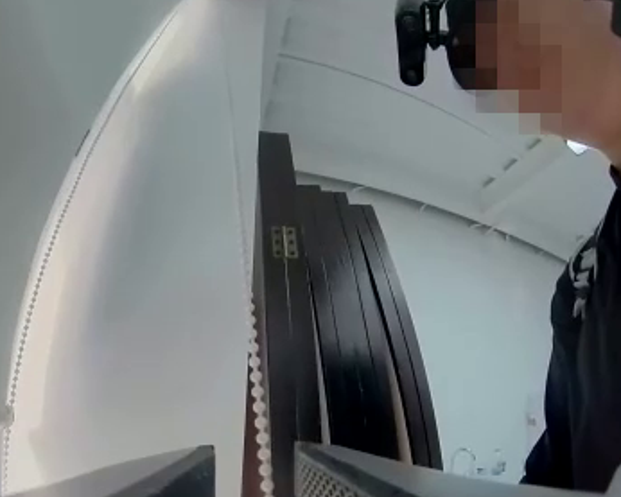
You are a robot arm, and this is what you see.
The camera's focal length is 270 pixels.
Which one is more distant from the lens: the spot at <458, 347> or the spot at <323, 366>?
Answer:
the spot at <458, 347>
Depth of the spot at <442, 429> from the viewer? Measure in m.
Answer:
1.37 m
distance from camera to the spot at <401, 153>? Measure in m.
Answer:
1.90 m
Tell me which of the spot at <428, 286> and the spot at <390, 314> is more distant from the lens.
Answer:
the spot at <428, 286>
What's the z-distance of the spot at <325, 259> from the camera? Measure in m.
Answer:
0.54 m
Between the spot at <401, 153> and the spot at <325, 259>, what's the distance? Measure in m.
Answer:
1.63 m
Quick check: how far is the spot at <458, 347> from the spot at <428, 286>? Measure in m.
Answer:
0.46 m
